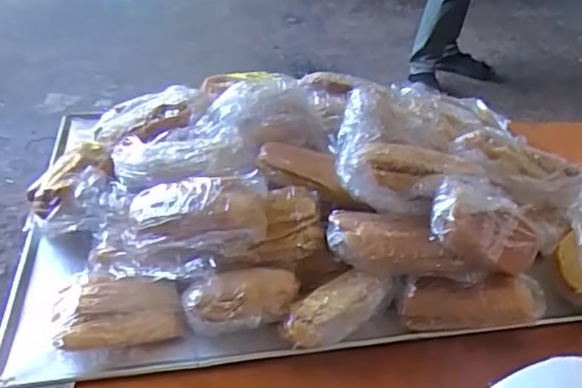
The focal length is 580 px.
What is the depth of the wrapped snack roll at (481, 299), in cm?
39.2
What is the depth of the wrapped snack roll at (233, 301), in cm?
37.4
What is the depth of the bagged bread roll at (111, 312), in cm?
36.4
